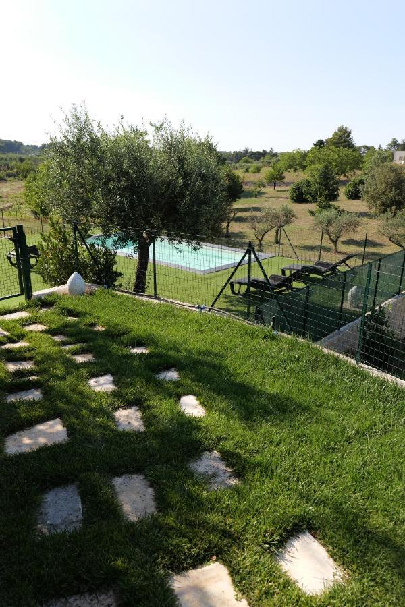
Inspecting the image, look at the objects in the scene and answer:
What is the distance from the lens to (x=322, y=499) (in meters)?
2.75

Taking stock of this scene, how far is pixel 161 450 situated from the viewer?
3.18 metres

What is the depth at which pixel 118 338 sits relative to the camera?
539 centimetres

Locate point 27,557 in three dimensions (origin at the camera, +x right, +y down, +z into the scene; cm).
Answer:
(-91, 133, 224)

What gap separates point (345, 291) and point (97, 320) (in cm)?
567

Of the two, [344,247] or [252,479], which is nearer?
[252,479]

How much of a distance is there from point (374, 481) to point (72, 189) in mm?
9138

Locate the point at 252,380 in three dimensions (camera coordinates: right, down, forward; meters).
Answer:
(0.50, 0.77, 4.33)

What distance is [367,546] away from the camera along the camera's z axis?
2.41 metres

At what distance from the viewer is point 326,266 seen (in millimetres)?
13992

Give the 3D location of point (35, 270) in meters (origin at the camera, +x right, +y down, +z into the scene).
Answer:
(-3.95, -0.79, 10.12)

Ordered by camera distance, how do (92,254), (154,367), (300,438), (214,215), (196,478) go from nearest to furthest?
(196,478) < (300,438) < (154,367) < (92,254) < (214,215)

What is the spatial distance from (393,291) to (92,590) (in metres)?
9.62

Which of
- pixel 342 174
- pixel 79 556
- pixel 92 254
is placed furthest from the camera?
pixel 342 174

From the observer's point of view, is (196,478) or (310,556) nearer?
(310,556)

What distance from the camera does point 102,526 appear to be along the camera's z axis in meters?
2.45

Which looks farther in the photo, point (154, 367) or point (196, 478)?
point (154, 367)

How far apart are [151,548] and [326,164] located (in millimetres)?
34973

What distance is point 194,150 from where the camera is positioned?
11117mm

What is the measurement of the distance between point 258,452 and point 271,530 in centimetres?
73

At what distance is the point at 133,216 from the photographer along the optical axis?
10062 millimetres

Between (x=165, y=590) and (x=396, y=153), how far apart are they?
3313 inches

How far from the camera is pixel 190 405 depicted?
3895 millimetres
